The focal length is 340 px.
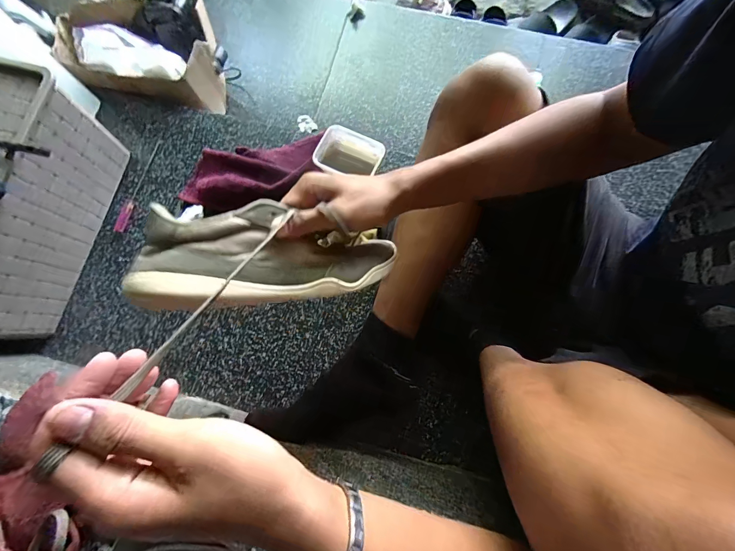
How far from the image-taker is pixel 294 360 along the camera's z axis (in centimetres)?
55.2

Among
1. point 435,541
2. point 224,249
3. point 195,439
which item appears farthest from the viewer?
point 224,249

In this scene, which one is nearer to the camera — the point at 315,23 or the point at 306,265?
the point at 306,265

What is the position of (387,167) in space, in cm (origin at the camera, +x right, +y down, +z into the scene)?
(3.7, -19.7, 61.9)

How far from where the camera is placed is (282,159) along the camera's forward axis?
0.604m

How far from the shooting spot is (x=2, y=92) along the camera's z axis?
0.476 meters

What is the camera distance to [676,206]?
0.245 m

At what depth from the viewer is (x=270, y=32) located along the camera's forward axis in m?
0.867

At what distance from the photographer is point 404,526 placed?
0.223m

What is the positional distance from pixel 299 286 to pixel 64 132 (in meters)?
0.477

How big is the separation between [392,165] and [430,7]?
2.177 ft

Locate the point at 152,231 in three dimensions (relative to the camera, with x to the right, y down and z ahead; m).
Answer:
(-0.191, -0.040, 0.303)

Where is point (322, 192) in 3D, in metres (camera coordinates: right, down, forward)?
(-0.042, -0.078, 0.318)

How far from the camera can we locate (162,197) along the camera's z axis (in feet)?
2.027

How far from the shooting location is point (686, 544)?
4.47 inches

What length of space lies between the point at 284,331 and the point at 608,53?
1006 millimetres

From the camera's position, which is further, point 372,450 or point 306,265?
point 372,450

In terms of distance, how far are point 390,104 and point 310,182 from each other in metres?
0.612

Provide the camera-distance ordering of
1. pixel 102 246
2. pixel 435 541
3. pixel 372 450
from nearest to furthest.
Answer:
pixel 435 541 < pixel 372 450 < pixel 102 246

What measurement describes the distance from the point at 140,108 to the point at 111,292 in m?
0.360

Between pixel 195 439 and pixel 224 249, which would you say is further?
pixel 224 249

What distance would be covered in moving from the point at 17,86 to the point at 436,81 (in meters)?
0.786

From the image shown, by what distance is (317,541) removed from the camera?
0.590 ft
